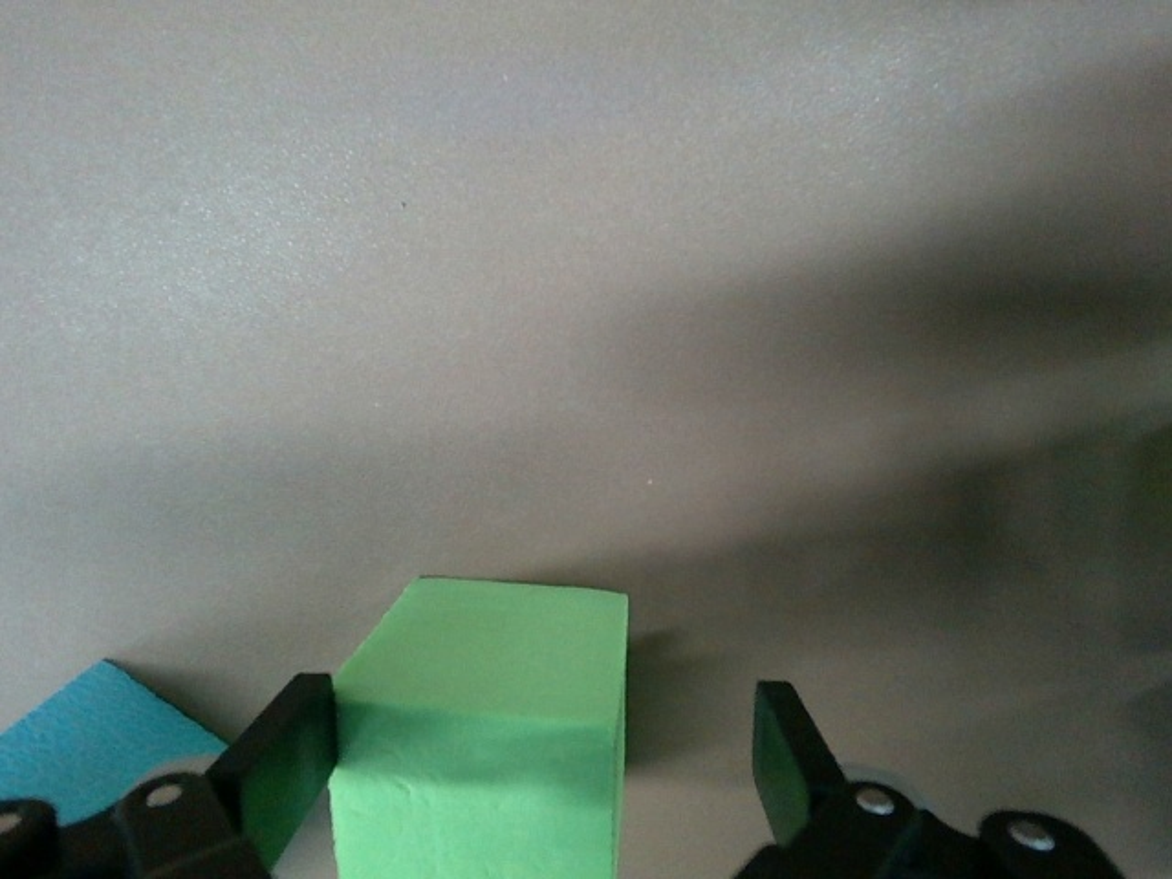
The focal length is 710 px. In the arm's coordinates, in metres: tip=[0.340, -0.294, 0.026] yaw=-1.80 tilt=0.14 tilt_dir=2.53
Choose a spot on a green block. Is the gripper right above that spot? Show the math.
Green block: at (484, 735)
Going straight down, the gripper lands at: (547, 715)
Gap right in the image ≈ -0.009 m
Gap up in the image ≈ 0.012 m, after correcting for the viewing angle (in raw pixels, the point is below the landing spot)
Image right, in the arm's axes = (cos(yaw), sin(yaw)) = (cos(-1.80), sin(-1.80)) = (-0.227, -0.974)
Image up, in the arm's axes = (-sin(yaw), cos(yaw)) = (0.974, -0.227)
Move = gap right × image right + gap up × image up = -0.009 × (-0.227, -0.974) + 0.012 × (0.974, -0.227) = (0.014, 0.006) m
New position = tip + move = (0.340, -0.294) + (0.014, 0.006) = (0.354, -0.288) m
Length of the move = √(0.014² + 0.006²) = 0.015 m
Lined up (within 0.02 m)? 0.015 < 0.02, so yes
